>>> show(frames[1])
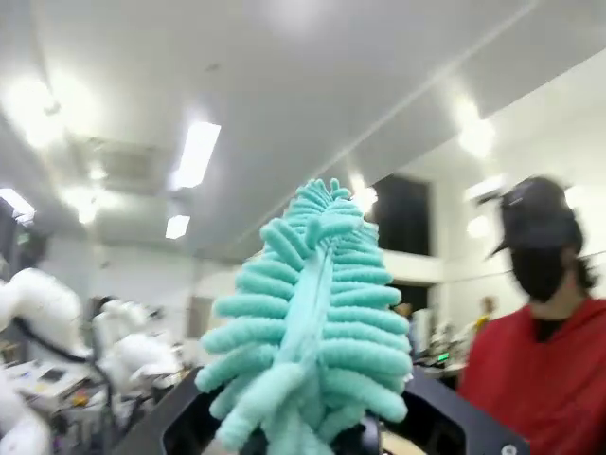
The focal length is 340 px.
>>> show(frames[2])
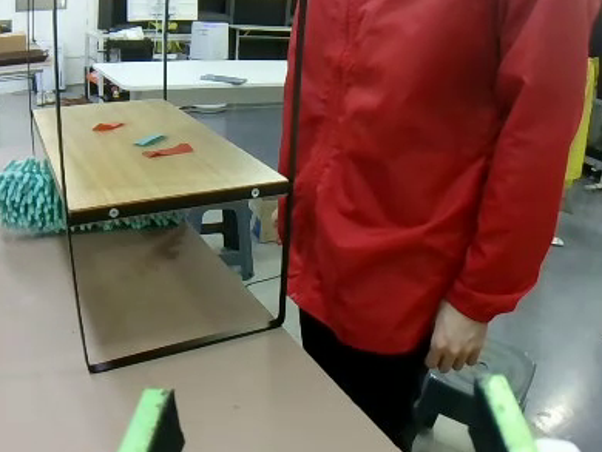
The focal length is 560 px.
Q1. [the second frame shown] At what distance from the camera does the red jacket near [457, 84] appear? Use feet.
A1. 1.8 ft or so.

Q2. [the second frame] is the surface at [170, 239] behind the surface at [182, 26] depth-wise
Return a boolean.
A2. false

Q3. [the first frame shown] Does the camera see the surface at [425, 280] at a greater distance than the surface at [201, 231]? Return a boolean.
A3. true

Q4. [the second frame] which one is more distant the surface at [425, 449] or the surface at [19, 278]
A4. It would be the surface at [425, 449].

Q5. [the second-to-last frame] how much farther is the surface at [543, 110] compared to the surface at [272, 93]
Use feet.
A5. Around 10.1 ft, I think.

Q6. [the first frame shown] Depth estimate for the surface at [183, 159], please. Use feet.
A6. Its depth is about 8.6 ft.

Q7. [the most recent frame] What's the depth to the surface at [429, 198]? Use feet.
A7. It's about 1.9 ft away.

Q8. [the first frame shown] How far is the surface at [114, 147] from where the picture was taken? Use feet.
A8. About 7.9 ft.

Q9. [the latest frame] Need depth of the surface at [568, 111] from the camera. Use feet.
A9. Close to 1.6 ft.

